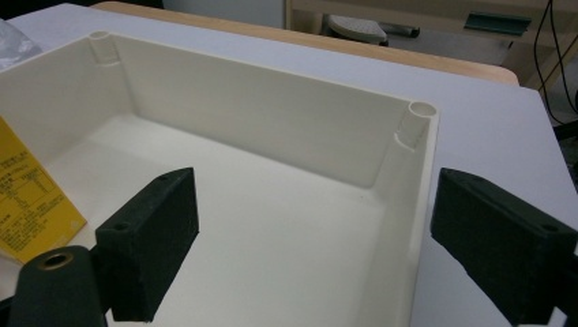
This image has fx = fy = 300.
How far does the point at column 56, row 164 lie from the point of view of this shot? 251 millimeters
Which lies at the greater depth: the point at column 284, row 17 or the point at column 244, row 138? the point at column 284, row 17
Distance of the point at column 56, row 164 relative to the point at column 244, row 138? 162 millimeters
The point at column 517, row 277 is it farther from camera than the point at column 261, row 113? no
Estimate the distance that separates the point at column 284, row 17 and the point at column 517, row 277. 1554 millimeters
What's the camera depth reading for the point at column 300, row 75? 209 millimeters
